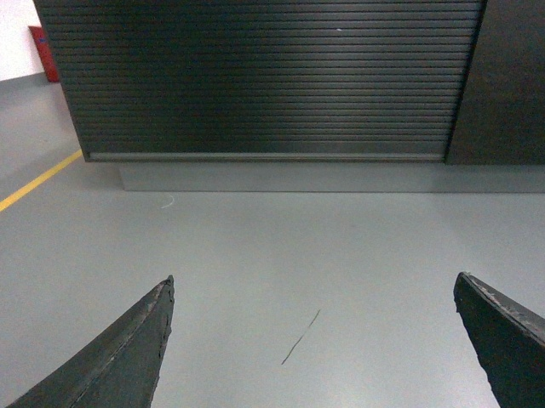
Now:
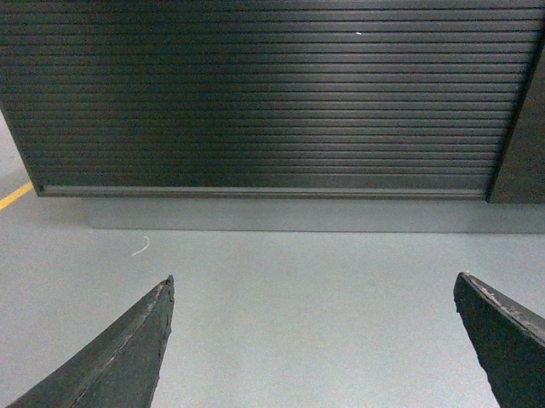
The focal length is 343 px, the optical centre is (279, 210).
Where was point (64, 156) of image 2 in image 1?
[106, 128]
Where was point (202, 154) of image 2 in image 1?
[217, 125]
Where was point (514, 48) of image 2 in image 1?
[458, 40]
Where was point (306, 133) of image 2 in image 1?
[300, 108]
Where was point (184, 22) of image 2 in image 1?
[206, 20]
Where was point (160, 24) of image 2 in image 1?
[188, 21]
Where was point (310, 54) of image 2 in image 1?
[302, 45]
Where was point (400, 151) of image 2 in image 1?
[374, 122]
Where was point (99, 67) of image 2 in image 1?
[138, 55]
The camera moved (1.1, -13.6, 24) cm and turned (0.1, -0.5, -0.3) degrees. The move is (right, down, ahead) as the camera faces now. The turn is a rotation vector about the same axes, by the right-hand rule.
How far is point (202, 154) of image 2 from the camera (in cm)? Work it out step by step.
In image 1: (217, 125)
Lens distortion: small
Corrected for the turn = (217, 125) rotated by (-0.1, 0.5, 0.3) degrees = (221, 125)
Shift in y = 125 - 154 = -29 px
Pixels from centre = 125 - 210 = -85 px
Depth = (focal length * move down - pixels from centre * move ahead) / shift = (343 * (-13.6) - (-85) * 24) / (-29) = (-4664.8 - (-2040)) / (-29) = -2624.8 / (-29) = 90.5 cm
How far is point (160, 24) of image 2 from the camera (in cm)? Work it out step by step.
In image 1: (188, 21)
Lens distortion: small
Corrected for the turn = (188, 21) rotated by (-0.1, 0.5, 0.3) degrees = (192, 22)
Shift in x = 192 - 160 = 32 px
Pixels from centre = 192 - 279 = -87 px
Depth = (focal length * move right - pixels from centre * move ahead) / shift = (343 * 1.1 - (-87) * 24) / 32 = (377.3 - (-2088)) / 32 = 2465.3 / 32 = 77.0 cm
